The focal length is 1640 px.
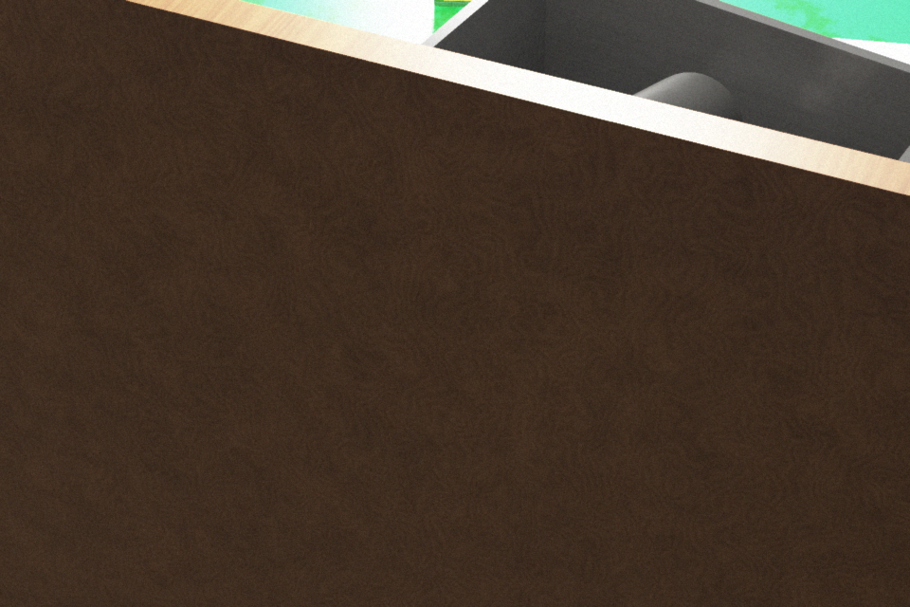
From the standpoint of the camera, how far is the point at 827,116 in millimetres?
1314

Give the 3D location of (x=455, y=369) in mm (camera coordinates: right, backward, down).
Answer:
(0, -834, 33)

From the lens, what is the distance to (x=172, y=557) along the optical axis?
108.0 centimetres

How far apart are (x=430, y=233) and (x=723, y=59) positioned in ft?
2.07

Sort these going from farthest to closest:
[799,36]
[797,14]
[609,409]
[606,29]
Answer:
[797,14] > [606,29] > [799,36] > [609,409]

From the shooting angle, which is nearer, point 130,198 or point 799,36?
point 130,198

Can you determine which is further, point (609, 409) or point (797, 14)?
point (797, 14)

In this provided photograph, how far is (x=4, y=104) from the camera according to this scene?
0.85m

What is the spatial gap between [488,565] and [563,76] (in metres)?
0.63

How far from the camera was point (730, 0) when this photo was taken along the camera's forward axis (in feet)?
5.33

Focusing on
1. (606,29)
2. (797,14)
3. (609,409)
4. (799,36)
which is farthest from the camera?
(797,14)

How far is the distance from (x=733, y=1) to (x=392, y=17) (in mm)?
337

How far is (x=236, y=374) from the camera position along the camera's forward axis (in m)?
0.92

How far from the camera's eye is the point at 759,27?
130.1 centimetres

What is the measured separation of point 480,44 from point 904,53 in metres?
0.46

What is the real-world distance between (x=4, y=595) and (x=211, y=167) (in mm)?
544

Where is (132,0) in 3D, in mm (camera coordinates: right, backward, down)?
(-149, -760, -140)

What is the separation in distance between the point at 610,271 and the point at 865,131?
2.050ft

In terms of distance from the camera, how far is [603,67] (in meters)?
1.42

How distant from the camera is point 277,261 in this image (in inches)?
32.96

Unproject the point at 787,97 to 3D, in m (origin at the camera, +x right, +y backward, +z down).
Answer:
(0.268, -1.326, -0.167)

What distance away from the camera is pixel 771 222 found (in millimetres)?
686
